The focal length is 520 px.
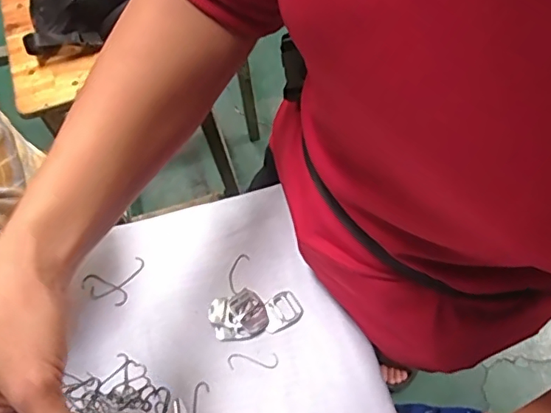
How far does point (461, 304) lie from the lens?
1.169ft

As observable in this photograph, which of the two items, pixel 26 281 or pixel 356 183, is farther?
pixel 356 183

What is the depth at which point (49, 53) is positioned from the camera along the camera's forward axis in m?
0.850

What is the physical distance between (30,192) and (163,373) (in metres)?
0.238

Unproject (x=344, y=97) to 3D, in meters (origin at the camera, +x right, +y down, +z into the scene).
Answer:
(0.031, -0.048, 0.231)

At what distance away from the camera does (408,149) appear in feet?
0.741

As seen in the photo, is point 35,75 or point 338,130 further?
point 35,75

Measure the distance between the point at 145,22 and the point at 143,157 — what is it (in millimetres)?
81

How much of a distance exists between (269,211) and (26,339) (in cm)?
29.8

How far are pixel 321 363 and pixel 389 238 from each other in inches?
7.14

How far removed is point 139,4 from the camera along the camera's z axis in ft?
1.057

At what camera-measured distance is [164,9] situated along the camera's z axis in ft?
1.034

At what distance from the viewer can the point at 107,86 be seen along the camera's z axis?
0.995ft

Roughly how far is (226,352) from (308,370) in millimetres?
74

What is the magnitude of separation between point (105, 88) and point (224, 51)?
0.268ft

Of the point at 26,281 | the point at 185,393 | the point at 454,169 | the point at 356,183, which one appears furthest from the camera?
the point at 185,393

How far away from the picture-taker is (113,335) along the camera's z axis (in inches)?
18.75

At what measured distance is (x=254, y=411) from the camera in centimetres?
44.5

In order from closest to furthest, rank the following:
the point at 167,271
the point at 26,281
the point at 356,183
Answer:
the point at 26,281 → the point at 356,183 → the point at 167,271

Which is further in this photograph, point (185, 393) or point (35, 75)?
point (35, 75)

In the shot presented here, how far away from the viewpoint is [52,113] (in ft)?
2.794

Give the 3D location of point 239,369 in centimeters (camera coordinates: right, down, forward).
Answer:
(-3.2, 14.3, 46.1)

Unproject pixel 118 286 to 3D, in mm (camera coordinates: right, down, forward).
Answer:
(-147, 75, 493)
